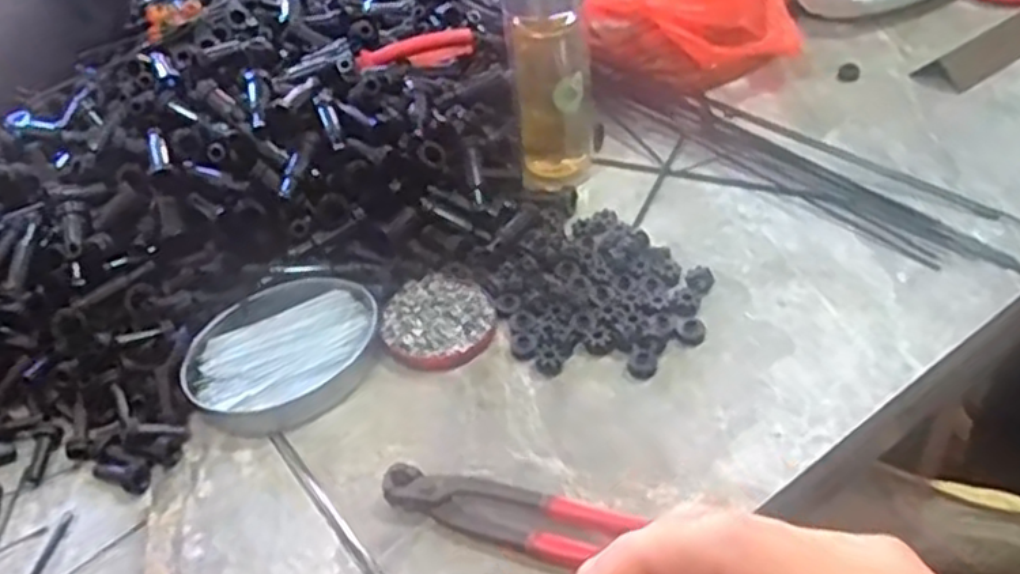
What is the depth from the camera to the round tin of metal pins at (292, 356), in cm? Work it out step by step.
Opposite edges: (187, 399), (378, 304)
Physical span parallel to the image plane ≈ 14.7 cm
Span in pixels = √((378 − 187)² + (399 − 304)²) = 213 px
Focal length ≈ 880 px
Depth = focal length × physical span / span in pixels = 880 × 14.7 / 213 = 60.7 cm
